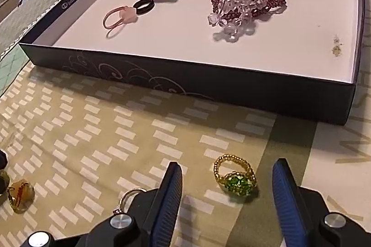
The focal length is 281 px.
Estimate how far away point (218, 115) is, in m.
0.161
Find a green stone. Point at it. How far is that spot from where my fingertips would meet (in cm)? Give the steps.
Where the fingertips would meet: pixel (227, 177), depth ≈ 12.9 cm
Green stone: pixel (237, 179), depth ≈ 12.4 cm
Ahead = object depth − fingertip depth = 12.4 − 12.9 = -0.5 cm
Right of the fingertips ≈ 0.5 cm
Down from the fingertips ≈ -0.1 cm
Distance = √(ahead² + right² + down²) = √((-0.5)² + 0.5² + (-0.1)²) = 0.7 cm
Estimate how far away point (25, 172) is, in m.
0.161
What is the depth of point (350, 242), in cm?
6.6
